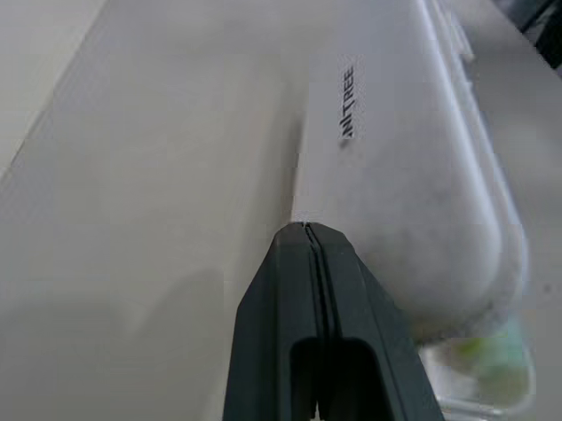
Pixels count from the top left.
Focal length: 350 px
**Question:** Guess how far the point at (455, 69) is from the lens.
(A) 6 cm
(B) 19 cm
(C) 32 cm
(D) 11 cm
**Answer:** (D) 11 cm

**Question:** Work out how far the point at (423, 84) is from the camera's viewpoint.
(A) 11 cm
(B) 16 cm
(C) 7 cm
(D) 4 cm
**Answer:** (A) 11 cm

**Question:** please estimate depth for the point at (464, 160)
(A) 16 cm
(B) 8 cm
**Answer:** (B) 8 cm

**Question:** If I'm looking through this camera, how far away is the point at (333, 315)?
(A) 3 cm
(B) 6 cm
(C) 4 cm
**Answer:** (B) 6 cm

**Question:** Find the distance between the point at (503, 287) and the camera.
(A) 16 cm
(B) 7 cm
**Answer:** (B) 7 cm

